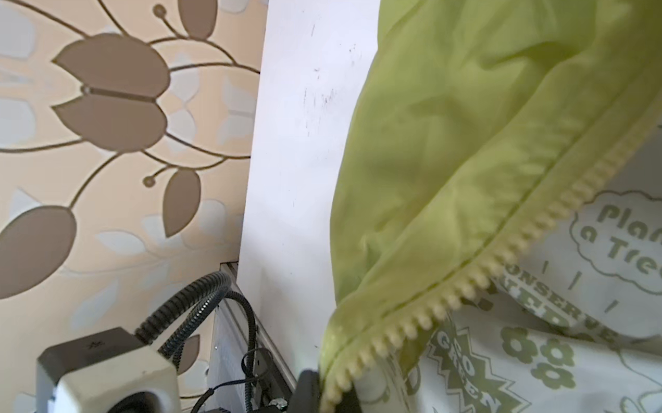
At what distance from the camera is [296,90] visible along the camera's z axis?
410 millimetres

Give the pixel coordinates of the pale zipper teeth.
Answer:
[542, 231]

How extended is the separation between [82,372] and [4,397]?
0.587 m

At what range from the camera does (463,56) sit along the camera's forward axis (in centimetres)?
19.4

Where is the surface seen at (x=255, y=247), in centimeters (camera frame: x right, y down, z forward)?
(-10.8, 5.5, 50.9)

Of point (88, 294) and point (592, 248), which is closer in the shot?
point (592, 248)

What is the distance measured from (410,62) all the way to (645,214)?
0.138 meters

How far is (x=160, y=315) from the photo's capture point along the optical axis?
170 mm

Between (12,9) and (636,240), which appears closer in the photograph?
(636,240)

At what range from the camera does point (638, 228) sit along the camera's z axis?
152 millimetres

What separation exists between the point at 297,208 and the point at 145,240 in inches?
12.23

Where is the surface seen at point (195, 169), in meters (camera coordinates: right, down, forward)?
(-0.223, -0.059, 0.571)

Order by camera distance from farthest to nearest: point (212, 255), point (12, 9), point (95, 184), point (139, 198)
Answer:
point (212, 255), point (139, 198), point (95, 184), point (12, 9)

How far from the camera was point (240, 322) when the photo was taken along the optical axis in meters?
0.552

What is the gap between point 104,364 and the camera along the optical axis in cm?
13.8

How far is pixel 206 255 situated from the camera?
626 mm

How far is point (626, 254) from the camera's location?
0.510ft

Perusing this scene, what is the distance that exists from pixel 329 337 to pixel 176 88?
52.6 cm
